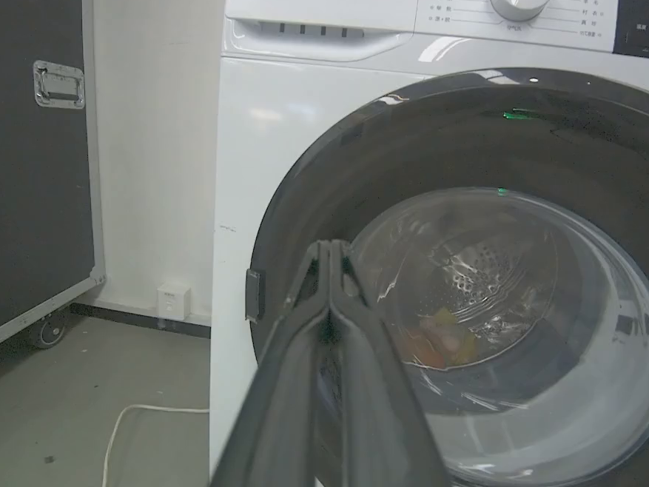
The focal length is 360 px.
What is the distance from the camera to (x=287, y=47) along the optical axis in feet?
1.261

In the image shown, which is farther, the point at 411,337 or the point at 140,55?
the point at 140,55

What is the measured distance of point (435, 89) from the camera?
0.947 feet

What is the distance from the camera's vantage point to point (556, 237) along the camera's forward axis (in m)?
0.411

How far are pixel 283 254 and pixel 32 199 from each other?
0.778 metres

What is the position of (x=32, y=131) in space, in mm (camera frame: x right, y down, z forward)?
(-650, -249, 794)

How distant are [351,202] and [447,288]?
17.9 centimetres

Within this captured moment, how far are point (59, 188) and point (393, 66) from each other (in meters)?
0.919

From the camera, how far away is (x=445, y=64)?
14.50 inches

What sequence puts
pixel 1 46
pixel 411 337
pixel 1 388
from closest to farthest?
pixel 411 337 < pixel 1 46 < pixel 1 388

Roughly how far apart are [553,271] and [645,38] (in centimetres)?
26.5

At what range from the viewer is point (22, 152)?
78.3 cm

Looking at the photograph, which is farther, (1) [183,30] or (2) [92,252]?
(2) [92,252]

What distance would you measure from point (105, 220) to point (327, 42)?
98.7 cm

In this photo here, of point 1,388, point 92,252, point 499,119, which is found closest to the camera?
point 499,119

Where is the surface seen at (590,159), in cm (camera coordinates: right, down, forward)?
(20.8, -6.5, 27.2)

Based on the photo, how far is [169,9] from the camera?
0.871 metres

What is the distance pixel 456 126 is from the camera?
29.8cm

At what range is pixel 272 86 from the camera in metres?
0.394

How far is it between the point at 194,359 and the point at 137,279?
12.42 inches

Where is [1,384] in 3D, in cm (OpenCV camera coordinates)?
(-80.8, 35.3, 90.4)

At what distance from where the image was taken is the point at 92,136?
98.1 cm

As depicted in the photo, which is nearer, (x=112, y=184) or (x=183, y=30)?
(x=183, y=30)
